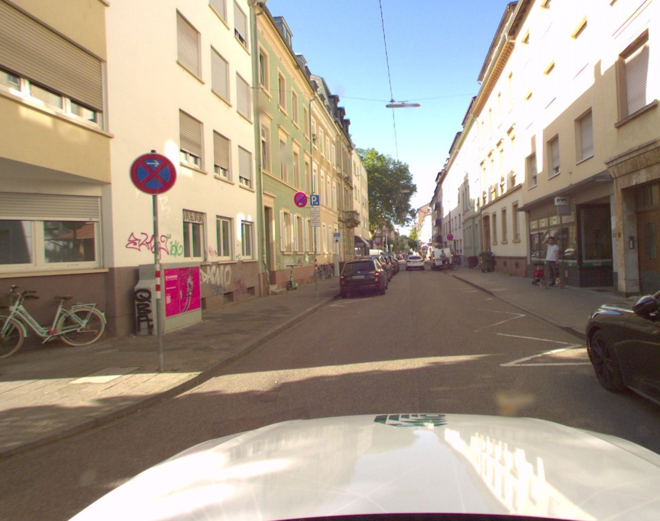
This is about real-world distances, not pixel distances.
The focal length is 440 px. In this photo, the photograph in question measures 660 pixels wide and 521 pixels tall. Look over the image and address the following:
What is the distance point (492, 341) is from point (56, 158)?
8.04m

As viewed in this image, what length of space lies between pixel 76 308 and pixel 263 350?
3.61 metres

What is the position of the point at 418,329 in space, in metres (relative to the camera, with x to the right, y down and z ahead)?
(1.84, 1.39, 8.70)

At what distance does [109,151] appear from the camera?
31.3ft

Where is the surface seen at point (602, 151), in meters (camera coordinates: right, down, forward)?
(7.80, -3.10, 11.26)

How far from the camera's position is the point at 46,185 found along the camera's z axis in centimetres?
910

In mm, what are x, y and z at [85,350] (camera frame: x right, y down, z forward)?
(-4172, 1543, 8574)

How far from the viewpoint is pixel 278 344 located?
847cm

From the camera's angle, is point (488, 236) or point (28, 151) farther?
point (488, 236)

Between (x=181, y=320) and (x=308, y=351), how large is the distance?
423 centimetres

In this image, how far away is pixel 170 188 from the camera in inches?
266

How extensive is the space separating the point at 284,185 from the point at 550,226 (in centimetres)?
1235

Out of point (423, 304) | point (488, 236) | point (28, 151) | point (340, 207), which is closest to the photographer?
point (28, 151)

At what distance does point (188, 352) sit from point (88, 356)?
5.10ft

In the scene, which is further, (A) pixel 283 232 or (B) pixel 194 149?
(A) pixel 283 232

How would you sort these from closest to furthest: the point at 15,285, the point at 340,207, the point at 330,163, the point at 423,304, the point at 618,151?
1. the point at 15,285
2. the point at 618,151
3. the point at 423,304
4. the point at 330,163
5. the point at 340,207

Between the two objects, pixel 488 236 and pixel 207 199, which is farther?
pixel 488 236

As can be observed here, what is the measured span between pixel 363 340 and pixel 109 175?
601 cm

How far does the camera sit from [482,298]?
1414 centimetres

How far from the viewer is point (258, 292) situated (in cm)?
1762

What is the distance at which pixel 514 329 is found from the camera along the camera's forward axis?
8.18m

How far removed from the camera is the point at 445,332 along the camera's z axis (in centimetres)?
820

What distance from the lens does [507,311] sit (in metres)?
10.7
